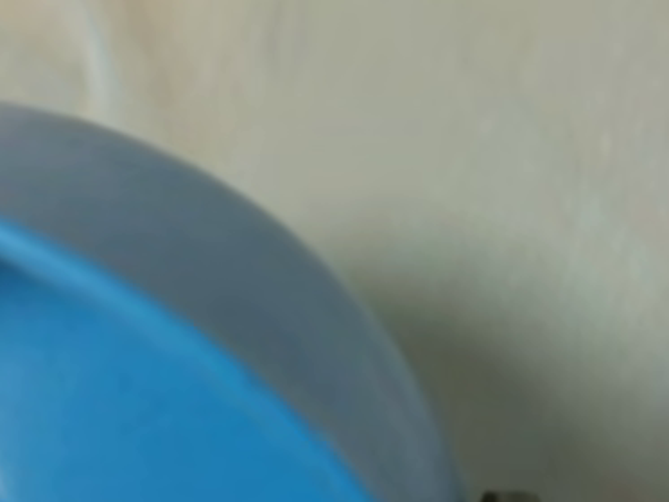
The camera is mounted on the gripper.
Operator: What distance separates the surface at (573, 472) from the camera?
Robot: 24.8 cm
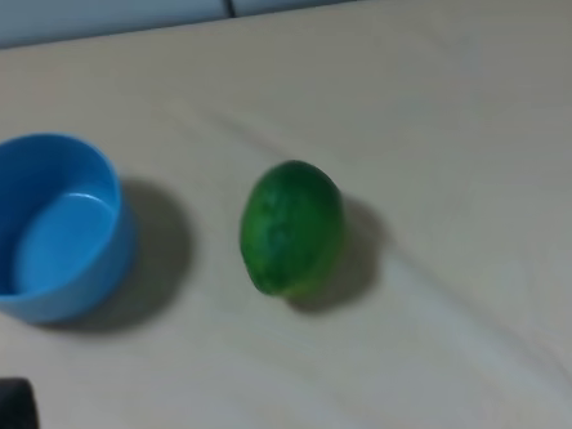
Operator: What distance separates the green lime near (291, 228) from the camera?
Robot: 43.3 cm
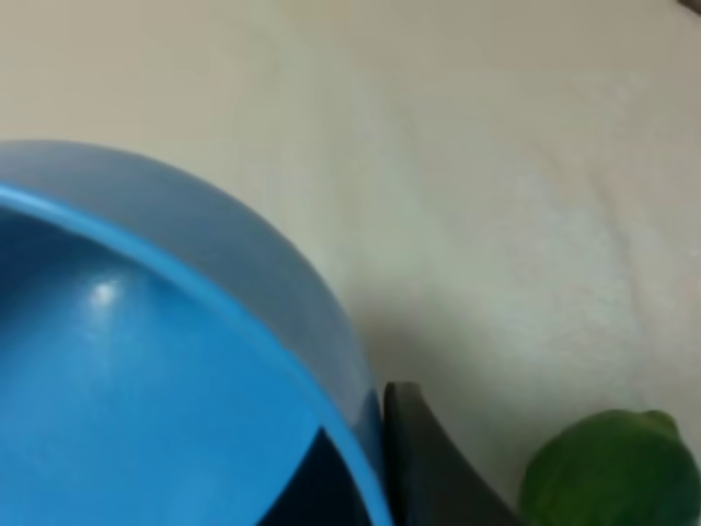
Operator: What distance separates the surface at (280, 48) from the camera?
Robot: 26.5 cm
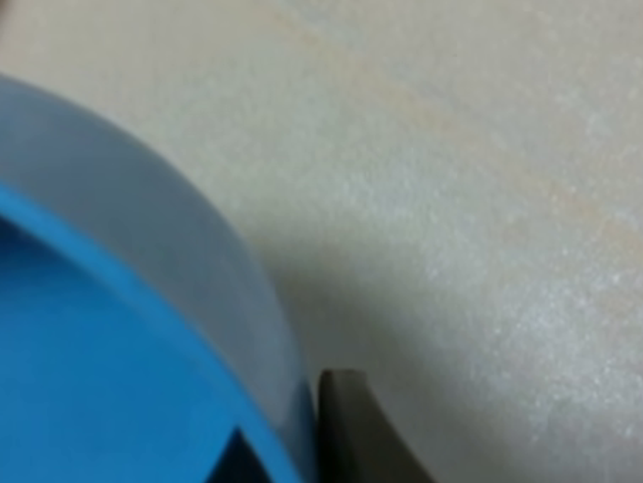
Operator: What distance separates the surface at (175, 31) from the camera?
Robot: 20.6 cm
